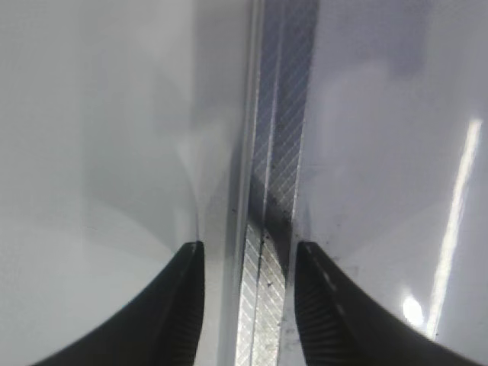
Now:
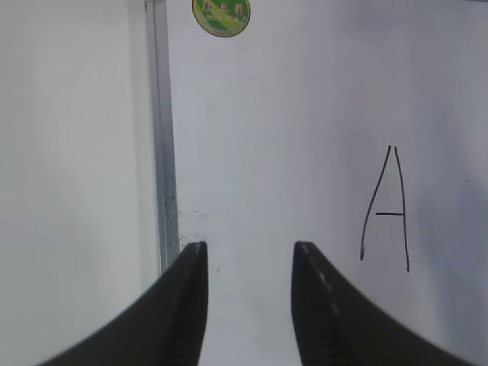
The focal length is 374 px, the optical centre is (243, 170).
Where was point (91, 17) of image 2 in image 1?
out of view
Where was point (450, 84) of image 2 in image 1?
out of view
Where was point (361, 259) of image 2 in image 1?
out of view
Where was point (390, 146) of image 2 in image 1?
out of view
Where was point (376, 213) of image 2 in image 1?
out of view
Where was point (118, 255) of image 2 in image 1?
hidden
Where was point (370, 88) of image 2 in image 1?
out of view
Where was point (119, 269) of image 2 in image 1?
hidden
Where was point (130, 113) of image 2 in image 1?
out of view
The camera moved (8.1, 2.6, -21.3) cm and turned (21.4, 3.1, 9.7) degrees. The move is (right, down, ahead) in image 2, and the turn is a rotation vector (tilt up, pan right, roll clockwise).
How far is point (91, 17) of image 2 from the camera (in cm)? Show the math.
Same point in image 1: out of view, so can't triangulate
Estimated depth: about 33.8 cm
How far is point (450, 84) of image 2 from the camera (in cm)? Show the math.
Same point in image 1: out of view, so can't triangulate
Estimated depth: about 42.4 cm
